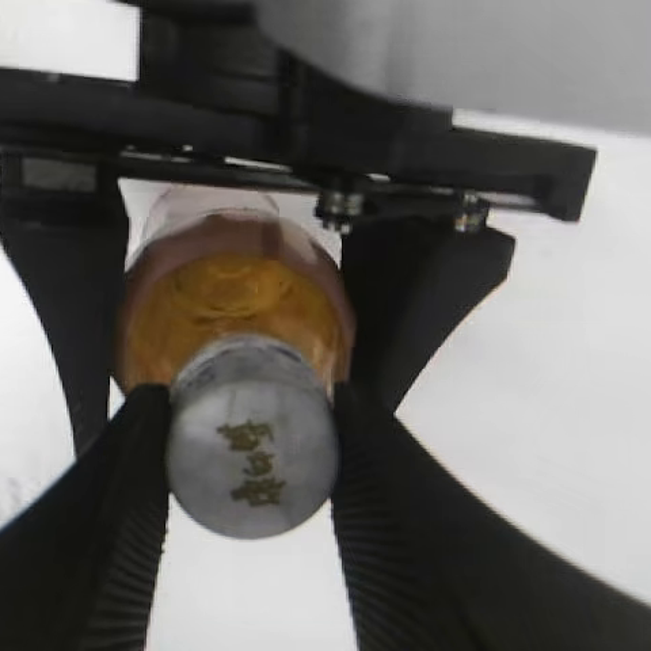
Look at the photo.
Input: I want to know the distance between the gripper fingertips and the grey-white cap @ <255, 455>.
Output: 0.014 m
